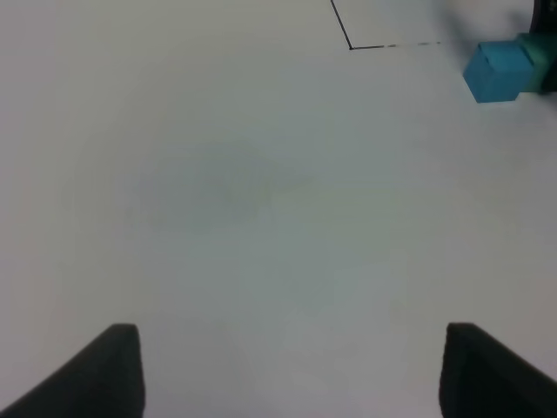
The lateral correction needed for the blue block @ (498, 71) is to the right.
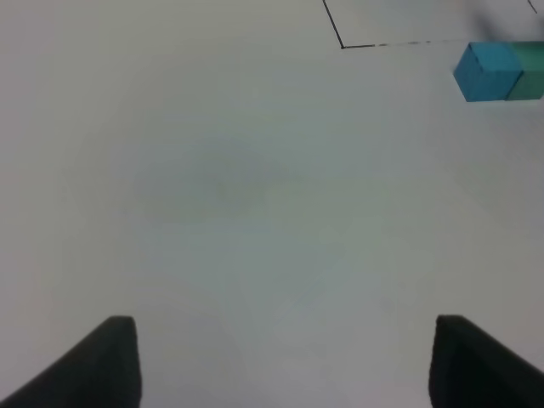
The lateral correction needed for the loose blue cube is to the right.
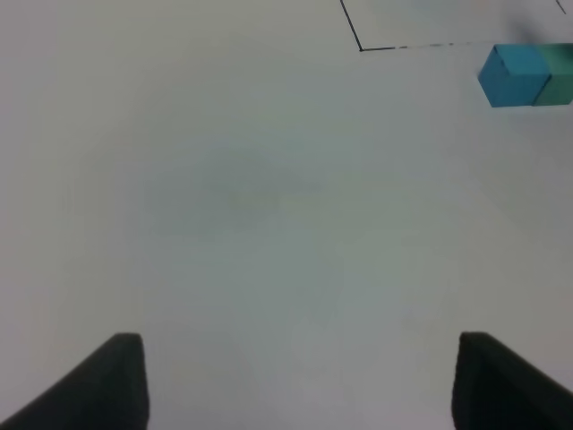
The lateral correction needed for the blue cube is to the right.
